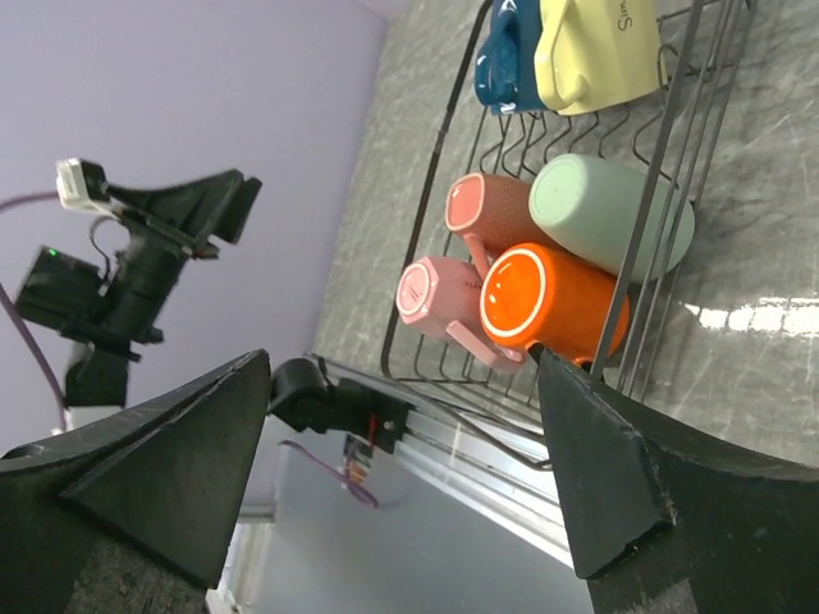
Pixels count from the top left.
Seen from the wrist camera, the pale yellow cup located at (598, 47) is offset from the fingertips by 13.3 centimeters right.
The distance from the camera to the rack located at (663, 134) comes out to 30.3 centimeters.
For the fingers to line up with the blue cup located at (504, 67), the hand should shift 7.8 centimeters right.
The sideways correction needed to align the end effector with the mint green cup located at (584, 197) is 10.9 centimeters right.
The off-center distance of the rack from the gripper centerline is 15.2 centimeters right.
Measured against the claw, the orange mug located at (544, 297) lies right.
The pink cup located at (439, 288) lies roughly 27.8 centimeters from the fingertips.
